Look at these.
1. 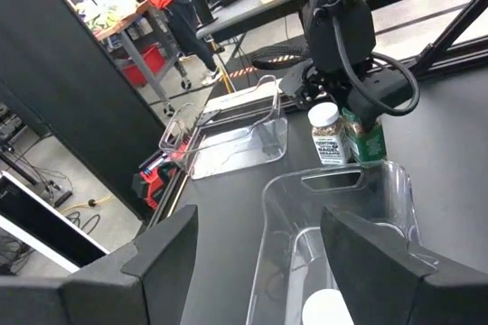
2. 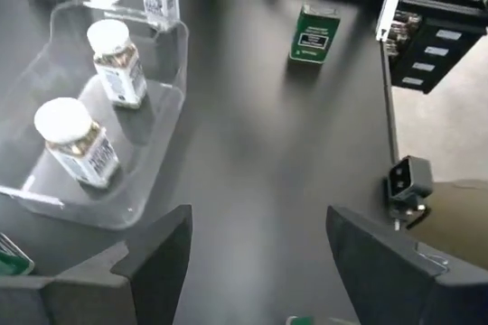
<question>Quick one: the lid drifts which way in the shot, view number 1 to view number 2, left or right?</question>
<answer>Left.</answer>
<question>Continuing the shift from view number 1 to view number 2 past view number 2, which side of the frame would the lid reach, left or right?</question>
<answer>Left.</answer>
